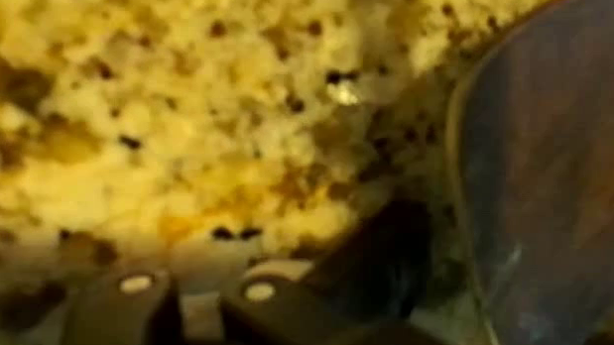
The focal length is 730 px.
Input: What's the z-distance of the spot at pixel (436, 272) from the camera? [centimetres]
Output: 15.8 centimetres
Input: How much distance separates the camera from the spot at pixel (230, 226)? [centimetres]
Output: 13.6 centimetres
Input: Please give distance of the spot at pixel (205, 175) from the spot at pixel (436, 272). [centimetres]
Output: 5.7 centimetres
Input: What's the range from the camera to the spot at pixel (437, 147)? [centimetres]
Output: 14.6 centimetres
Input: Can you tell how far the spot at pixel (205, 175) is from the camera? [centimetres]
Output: 13.1 centimetres
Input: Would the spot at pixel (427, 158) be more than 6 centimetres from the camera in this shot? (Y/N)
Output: Y
